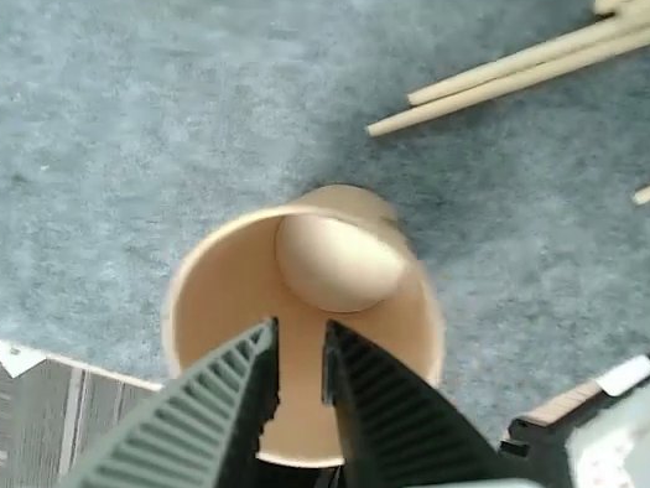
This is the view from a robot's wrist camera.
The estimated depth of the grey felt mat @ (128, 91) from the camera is 20.8 centimetres.
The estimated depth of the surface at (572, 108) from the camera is 20.2 centimetres.
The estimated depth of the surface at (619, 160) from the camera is 20.9 centimetres.
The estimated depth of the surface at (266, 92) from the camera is 20.8 centimetres.
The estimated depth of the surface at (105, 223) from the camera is 22.9 centimetres.
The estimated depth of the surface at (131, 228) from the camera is 23.0 centimetres.
